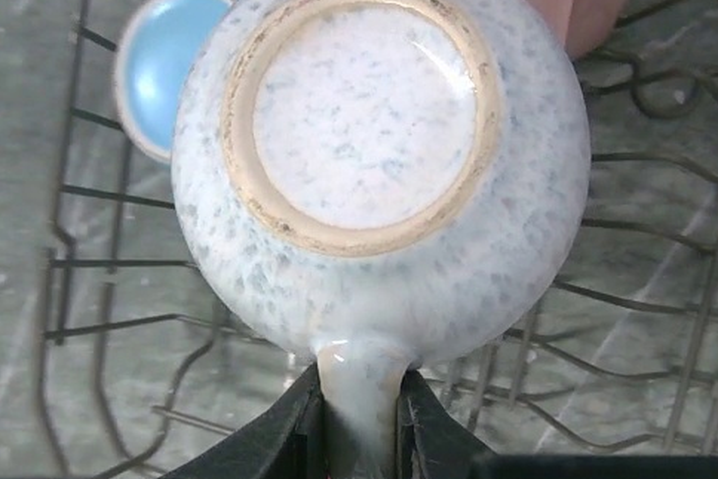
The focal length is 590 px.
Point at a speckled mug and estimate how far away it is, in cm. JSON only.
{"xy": [380, 163], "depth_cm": 11.3}
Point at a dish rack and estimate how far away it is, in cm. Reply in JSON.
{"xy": [715, 233], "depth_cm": 25.2}
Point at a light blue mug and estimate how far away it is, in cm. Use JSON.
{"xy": [165, 33], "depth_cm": 18.4}
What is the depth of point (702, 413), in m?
0.259
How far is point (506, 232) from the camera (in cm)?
11.7
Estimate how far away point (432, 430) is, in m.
0.101
